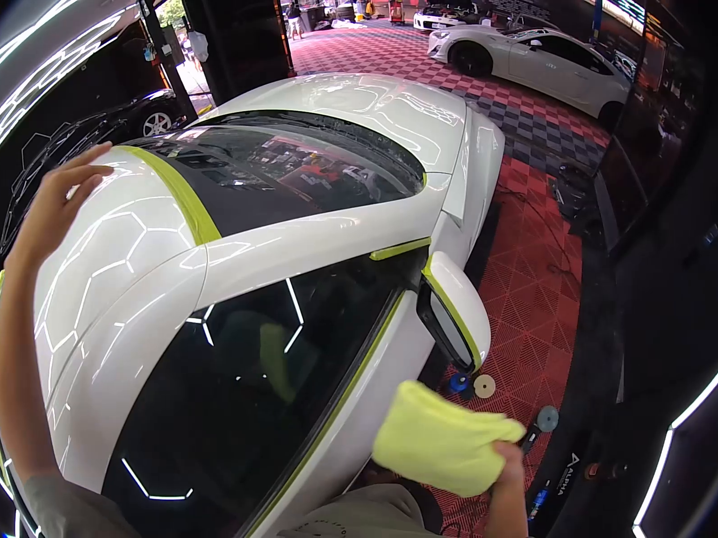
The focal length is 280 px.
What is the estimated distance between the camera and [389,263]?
0.52m

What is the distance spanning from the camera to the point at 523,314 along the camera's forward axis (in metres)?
1.48

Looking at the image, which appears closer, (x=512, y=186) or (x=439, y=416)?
(x=439, y=416)

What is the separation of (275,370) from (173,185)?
0.40m

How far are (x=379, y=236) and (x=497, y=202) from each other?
1.97 meters

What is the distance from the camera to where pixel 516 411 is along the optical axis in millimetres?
1169

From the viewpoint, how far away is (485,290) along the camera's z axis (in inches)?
63.72

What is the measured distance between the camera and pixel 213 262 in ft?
0.94

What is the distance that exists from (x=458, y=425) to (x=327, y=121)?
3.789 ft

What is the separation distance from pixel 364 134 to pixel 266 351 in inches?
34.30

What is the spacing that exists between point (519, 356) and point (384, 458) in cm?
134.4

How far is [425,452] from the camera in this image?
1.004 ft

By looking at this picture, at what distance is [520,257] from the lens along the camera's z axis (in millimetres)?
1738

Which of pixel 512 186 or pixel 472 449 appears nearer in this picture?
pixel 472 449

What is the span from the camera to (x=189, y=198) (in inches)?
13.71

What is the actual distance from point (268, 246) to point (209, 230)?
0.278 feet

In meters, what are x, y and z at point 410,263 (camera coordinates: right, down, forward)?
(0.109, -0.013, 0.580)

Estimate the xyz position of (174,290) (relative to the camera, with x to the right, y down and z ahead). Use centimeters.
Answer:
(-21.0, 2.3, 26.4)

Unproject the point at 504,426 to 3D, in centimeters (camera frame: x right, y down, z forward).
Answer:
(18.8, 19.7, 27.3)

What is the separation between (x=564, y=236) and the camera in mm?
1796
